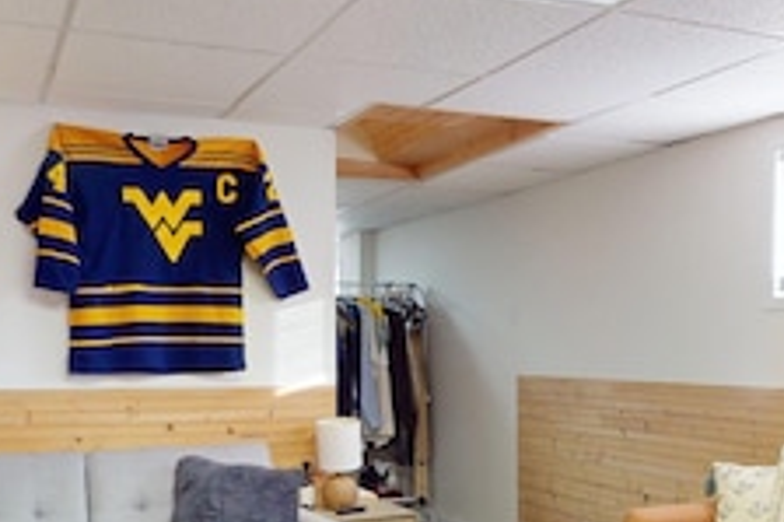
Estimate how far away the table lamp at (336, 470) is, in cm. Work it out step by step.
Edge pixels: (340, 416), (338, 513)
Physical span ≈ 38.8 cm
Span in pixels = sqrt((340 - 338)^2 + (513 - 416)^2) = 97 px
Focal length ≈ 930 px
Distance = focal length * physical span / span in pixels = 930 * 38.8 / 97 = 372.0 cm
